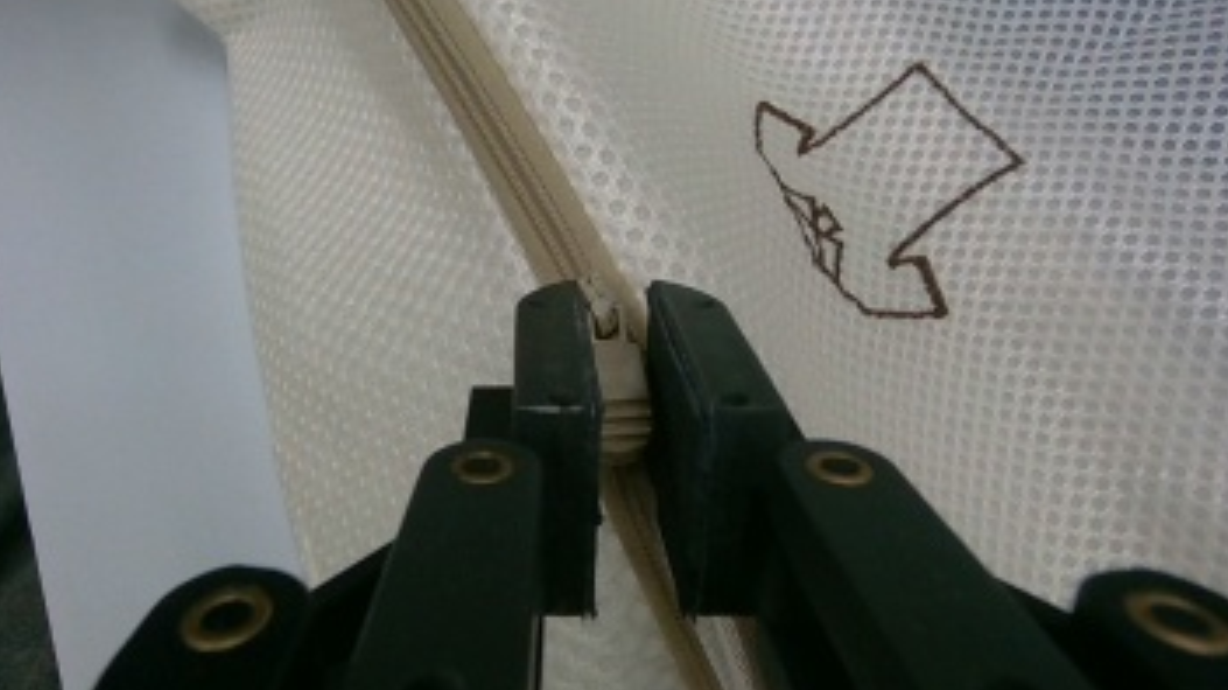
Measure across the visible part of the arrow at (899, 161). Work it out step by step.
Real span ≈ 5.2 cm
Edge pixels: (810, 251), (961, 100)
Apparent span = √((961 − 810)² + (251 − 100)²) = 214 px
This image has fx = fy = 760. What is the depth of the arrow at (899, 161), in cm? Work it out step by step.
Depth = focal length × real span ÷ apparent span = 760 × 5.2 ÷ 214 = 18.5 cm
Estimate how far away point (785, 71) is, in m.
0.196
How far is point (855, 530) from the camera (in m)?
0.061
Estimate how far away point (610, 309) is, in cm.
9.8
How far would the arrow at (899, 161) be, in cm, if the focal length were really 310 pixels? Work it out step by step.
Depth = focal length × real span ÷ apparent span = 310 × 5.2 ÷ 214 = 7.5 cm
